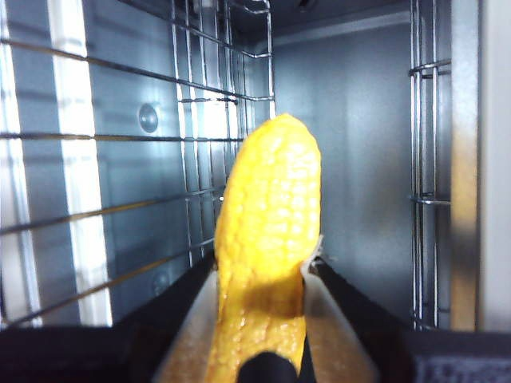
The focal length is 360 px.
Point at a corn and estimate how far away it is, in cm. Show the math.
Location: (267, 233)
Edge pixels: (259, 352), (274, 119)
Apparent size = √((274 − 259)² + (352 − 119)²) = 233 px
Physical size ≈ 7.6 cm
Distance from the camera = focal length × physical size ÷ apparent size = 360 × 7.6 ÷ 233 = 11.7 cm
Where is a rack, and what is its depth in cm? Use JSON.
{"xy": [224, 85], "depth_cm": 30.1}
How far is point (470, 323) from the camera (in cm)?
11.2
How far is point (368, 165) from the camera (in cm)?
29.0
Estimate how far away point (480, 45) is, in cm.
9.9
